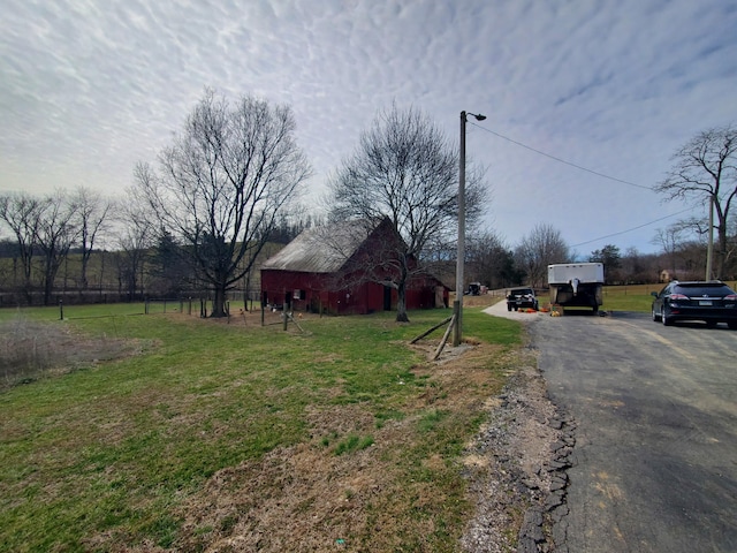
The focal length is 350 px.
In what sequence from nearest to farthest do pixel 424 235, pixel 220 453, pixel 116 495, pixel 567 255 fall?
pixel 116 495, pixel 220 453, pixel 424 235, pixel 567 255

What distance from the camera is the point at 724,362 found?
6.71 meters

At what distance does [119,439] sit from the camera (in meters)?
4.59

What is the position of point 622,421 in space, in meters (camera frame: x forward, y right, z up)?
(4.09, 3.01, -1.71)

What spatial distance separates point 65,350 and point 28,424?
314 inches

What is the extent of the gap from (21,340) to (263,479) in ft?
49.3

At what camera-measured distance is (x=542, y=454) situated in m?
3.39

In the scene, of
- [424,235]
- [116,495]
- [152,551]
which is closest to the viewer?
[152,551]

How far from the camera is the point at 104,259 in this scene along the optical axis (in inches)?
1886

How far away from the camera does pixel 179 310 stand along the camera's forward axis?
2839 cm

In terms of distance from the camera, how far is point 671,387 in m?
5.29

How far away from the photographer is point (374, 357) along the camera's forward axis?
8953 millimetres

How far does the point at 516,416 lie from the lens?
4.36m

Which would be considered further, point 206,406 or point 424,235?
point 424,235

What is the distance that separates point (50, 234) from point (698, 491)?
54329 mm

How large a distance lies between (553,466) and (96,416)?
255 inches

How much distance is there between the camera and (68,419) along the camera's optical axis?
5402 mm

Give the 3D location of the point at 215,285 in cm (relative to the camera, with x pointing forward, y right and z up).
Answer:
(2295, -1013, -57)

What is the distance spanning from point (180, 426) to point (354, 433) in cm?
256

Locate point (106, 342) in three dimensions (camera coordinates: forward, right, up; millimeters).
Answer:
(13117, -9943, -2513)

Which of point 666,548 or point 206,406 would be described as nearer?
point 666,548

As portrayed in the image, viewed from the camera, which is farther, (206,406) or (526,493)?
(206,406)

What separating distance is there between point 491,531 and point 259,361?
25.3 feet
